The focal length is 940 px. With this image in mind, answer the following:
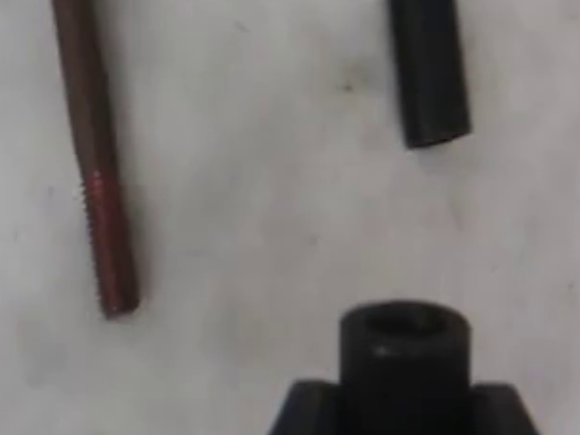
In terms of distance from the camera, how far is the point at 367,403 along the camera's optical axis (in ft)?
0.342

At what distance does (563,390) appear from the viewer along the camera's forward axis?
241 mm

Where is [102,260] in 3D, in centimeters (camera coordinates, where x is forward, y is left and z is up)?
(22.4, 4.3, -1.0)

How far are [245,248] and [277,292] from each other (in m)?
0.013

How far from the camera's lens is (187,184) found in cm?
23.0

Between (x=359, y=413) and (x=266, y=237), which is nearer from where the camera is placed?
(x=359, y=413)

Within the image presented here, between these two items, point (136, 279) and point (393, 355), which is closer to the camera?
point (393, 355)

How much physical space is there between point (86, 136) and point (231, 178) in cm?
3.5

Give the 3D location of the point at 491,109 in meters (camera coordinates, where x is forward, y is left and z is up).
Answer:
(0.235, -0.051, 0.027)

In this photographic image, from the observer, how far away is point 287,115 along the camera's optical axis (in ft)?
0.757

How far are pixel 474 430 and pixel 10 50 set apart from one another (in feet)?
0.520

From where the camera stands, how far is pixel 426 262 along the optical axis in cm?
23.6

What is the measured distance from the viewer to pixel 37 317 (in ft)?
0.750

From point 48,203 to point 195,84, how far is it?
0.044 meters

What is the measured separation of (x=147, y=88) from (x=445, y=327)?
13.5 centimetres

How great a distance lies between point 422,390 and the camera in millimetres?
103

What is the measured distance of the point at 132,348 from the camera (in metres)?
0.231

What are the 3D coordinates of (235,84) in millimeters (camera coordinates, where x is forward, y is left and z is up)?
(229, 13, 32)

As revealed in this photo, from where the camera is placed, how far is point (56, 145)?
22.6 centimetres
